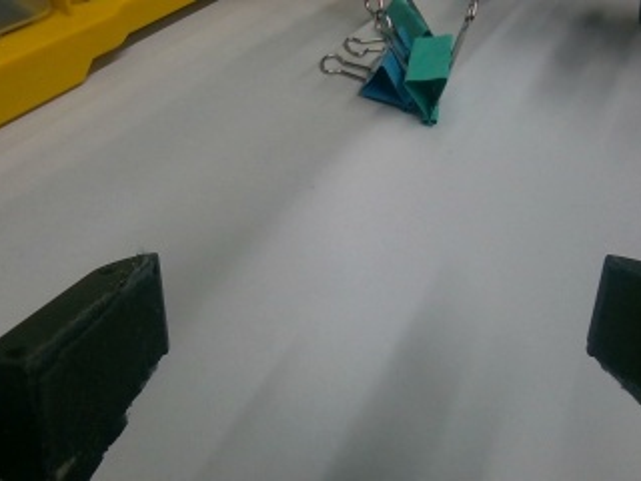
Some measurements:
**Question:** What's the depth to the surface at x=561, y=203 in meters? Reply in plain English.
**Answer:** The surface at x=561, y=203 sits 0.196 m from the camera.

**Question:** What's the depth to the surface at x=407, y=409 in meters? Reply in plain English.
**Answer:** The surface at x=407, y=409 sits 0.135 m from the camera.

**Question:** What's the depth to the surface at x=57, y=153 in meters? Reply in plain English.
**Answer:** The surface at x=57, y=153 sits 0.182 m from the camera.

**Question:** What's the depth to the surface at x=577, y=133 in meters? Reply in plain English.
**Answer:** The surface at x=577, y=133 sits 0.229 m from the camera.

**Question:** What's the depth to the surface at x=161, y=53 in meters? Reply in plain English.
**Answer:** The surface at x=161, y=53 sits 0.230 m from the camera.

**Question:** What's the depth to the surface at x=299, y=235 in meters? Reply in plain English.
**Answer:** The surface at x=299, y=235 sits 0.170 m from the camera.

